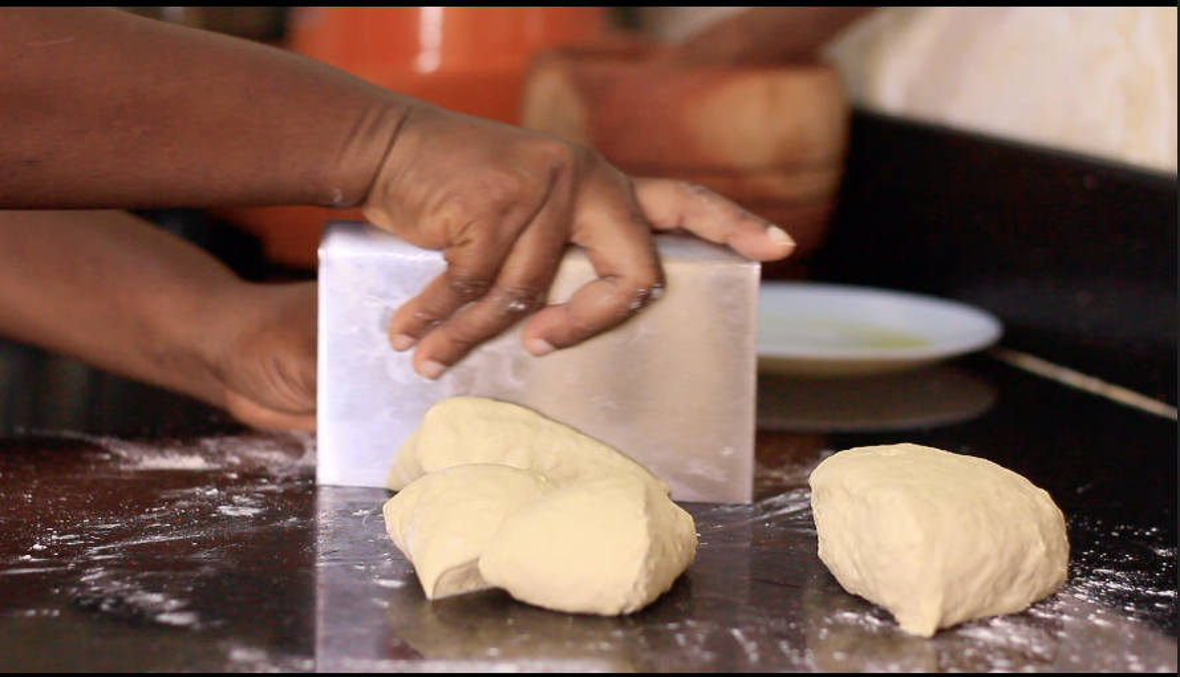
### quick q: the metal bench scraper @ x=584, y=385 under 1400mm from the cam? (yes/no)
yes

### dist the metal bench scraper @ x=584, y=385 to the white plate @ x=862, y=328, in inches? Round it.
10

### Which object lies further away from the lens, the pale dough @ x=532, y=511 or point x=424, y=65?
point x=424, y=65

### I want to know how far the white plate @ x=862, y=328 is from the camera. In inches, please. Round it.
35

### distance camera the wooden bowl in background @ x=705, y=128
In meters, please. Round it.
0.91

